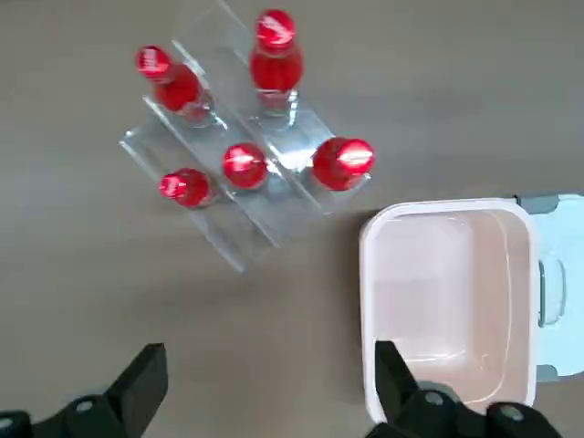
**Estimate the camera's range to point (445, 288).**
Roughly 23.9 inches from the viewpoint.

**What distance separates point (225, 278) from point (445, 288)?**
14.9 inches

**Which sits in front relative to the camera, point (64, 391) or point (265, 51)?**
Point (265, 51) is closer.

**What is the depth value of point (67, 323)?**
23.5 inches from the camera.

